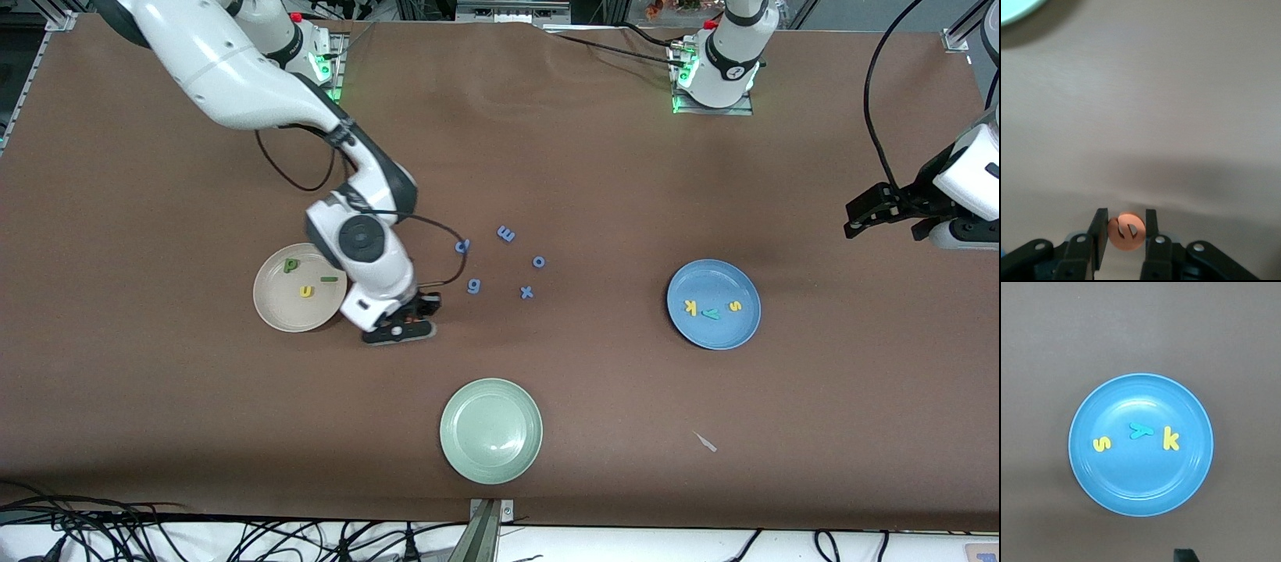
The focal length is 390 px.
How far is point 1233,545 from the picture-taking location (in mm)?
592

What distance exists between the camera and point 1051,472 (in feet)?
1.794

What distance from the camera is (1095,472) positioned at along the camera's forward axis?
544mm

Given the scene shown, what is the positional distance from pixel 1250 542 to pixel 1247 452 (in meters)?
0.132

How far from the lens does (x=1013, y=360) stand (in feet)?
1.727

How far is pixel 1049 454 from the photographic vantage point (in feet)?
1.786

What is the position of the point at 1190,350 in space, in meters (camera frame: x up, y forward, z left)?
(0.101, 0.560, -0.067)

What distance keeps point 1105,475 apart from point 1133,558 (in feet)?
0.432

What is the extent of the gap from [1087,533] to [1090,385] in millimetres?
213

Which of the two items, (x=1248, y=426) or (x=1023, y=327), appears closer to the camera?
(x=1023, y=327)

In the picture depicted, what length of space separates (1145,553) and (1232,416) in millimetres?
233

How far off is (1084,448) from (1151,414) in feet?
0.344

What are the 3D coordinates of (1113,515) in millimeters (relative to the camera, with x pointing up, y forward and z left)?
(-134, 564, 40)

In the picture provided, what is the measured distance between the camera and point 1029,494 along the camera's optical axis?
54.5 centimetres

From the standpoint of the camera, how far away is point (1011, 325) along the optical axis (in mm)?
522

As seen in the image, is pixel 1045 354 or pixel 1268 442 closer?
pixel 1045 354

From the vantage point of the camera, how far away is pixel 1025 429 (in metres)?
0.536

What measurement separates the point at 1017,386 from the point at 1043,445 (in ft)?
0.297

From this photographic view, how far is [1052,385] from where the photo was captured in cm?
53.7

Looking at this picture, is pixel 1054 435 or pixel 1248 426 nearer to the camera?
pixel 1054 435

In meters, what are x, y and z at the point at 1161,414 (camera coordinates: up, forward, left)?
(0.010, 0.555, -0.028)
